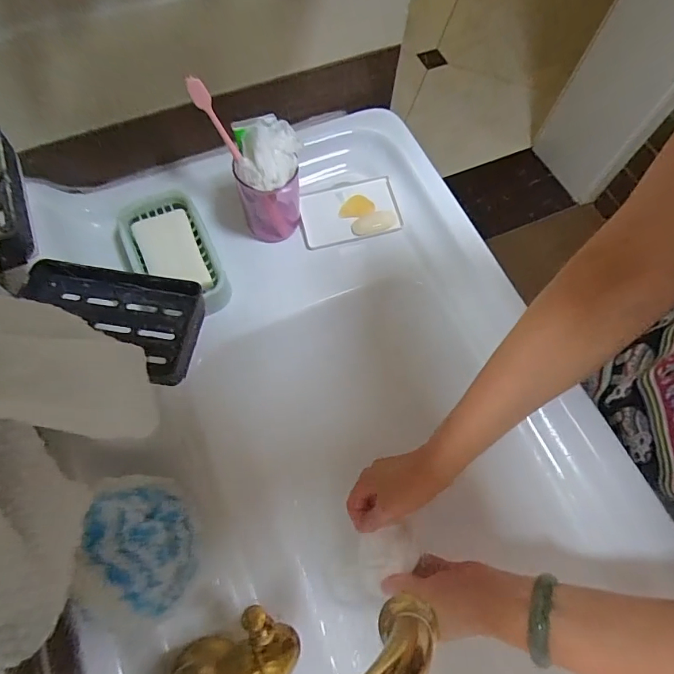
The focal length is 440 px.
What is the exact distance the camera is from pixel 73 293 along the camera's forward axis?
0.338m

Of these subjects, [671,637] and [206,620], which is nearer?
[671,637]

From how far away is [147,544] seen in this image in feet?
0.976

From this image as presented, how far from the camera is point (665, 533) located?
1.287ft

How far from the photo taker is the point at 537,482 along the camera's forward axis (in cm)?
47.6

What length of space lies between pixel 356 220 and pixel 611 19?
1327 millimetres

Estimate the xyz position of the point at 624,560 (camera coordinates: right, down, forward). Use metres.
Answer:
(0.268, 0.208, 0.408)

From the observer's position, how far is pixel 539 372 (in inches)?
14.69

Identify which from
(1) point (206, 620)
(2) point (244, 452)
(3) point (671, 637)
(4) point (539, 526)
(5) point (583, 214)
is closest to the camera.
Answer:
(3) point (671, 637)

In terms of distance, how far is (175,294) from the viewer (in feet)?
1.120

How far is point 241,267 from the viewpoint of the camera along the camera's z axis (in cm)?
50.7

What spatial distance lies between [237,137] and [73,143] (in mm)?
175

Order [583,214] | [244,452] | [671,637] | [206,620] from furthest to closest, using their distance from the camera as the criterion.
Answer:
[583,214]
[244,452]
[206,620]
[671,637]

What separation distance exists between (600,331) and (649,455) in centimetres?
33.2

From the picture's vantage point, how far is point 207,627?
375 millimetres

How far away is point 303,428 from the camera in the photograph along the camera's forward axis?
0.545m

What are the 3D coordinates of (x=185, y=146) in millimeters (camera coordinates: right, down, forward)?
(-177, -222, 510)

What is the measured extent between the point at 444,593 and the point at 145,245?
460 mm

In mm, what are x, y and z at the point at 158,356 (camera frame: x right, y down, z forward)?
(-131, 14, 321)

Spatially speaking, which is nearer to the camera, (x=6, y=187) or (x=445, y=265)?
(x=6, y=187)

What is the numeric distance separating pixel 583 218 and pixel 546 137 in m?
0.333

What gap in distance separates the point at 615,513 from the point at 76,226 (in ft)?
2.056

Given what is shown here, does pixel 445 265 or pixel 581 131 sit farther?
pixel 581 131
